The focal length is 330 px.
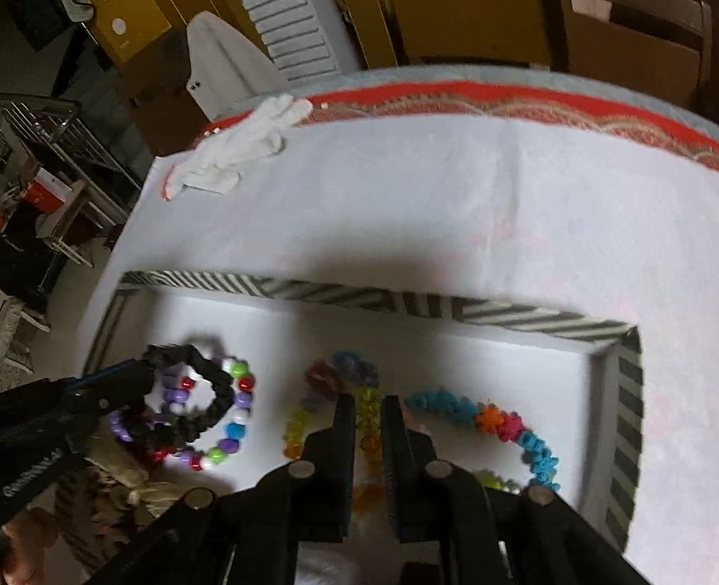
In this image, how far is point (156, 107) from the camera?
2.400ft

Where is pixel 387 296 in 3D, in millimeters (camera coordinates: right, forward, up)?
(12, 141, -2)

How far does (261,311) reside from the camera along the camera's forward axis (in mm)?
197

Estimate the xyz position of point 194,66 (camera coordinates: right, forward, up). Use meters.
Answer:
(-0.424, 0.635, 0.598)

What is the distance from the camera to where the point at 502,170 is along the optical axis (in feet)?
0.674

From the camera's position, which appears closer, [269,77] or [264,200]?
[264,200]

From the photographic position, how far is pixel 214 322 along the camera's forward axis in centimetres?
20.5

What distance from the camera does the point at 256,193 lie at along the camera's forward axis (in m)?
0.269

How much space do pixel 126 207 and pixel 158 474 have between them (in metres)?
2.268

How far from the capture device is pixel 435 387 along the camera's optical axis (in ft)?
0.481

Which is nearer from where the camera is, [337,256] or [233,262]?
[337,256]

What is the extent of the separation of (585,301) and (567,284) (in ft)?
0.045

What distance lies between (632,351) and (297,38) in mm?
988

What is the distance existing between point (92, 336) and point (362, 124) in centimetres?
34.1

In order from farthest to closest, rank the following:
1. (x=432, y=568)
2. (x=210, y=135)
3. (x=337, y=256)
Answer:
(x=210, y=135) → (x=337, y=256) → (x=432, y=568)

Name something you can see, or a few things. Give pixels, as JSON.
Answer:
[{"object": "amber bead bracelet", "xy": [301, 426]}]

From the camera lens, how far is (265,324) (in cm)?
19.2

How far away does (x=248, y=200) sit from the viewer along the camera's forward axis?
0.880ft
